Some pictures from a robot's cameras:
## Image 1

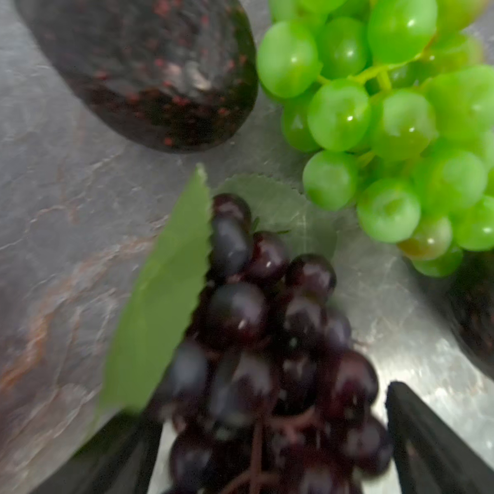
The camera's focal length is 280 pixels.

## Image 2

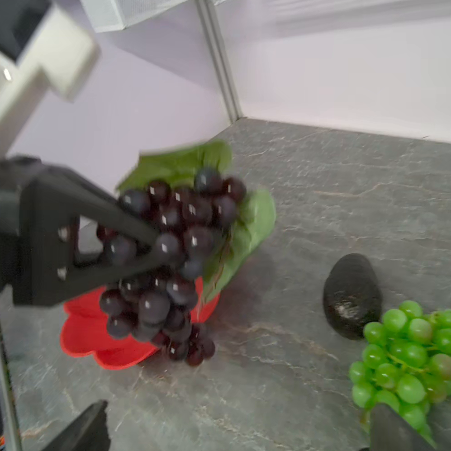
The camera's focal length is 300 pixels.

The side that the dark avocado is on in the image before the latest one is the left.
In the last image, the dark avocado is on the right.
